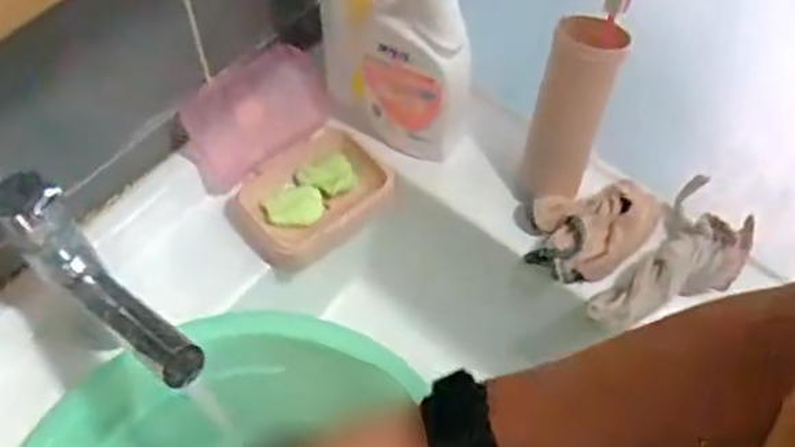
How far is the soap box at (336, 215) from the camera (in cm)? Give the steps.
Edge pixels: (251, 247), (365, 149)
Physical span ≈ 13.1 cm
Span in the image = √((365 − 251)² + (247 − 149)²) = 150 px
Focal length ≈ 820 px
Distance from the camera = focal length × physical span ÷ span in the image = 820 × 13.1 ÷ 150 = 71.6 cm
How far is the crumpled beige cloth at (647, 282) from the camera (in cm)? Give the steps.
Edge pixels: (534, 264), (753, 215)
Physical span ≈ 18.6 cm
Span in the image = √((753 − 534)² + (264 − 215)²) = 224 px
Distance from the camera = focal length × physical span ÷ span in the image = 820 × 18.6 ÷ 224 = 68.1 cm
